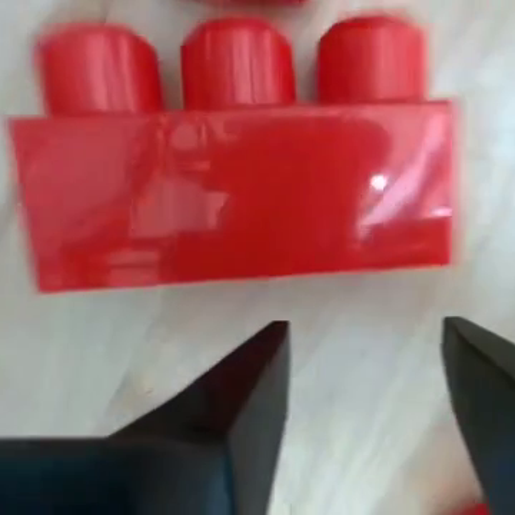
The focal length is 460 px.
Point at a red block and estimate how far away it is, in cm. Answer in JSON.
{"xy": [246, 186], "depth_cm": 9.6}
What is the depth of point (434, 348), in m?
0.145
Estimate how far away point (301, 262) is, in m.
0.101
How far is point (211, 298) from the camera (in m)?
0.136
